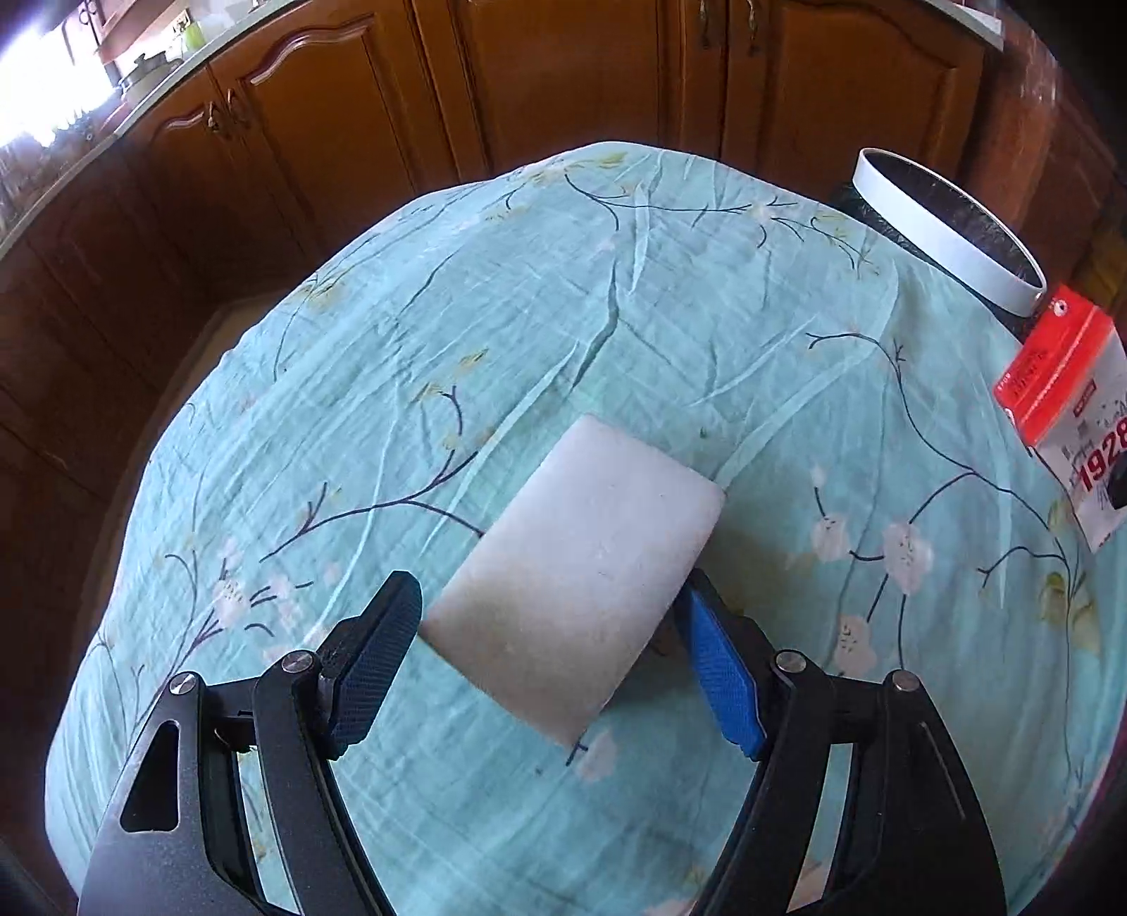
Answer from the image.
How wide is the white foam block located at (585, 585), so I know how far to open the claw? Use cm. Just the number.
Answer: 4.8
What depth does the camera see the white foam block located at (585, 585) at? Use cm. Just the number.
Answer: 10.0
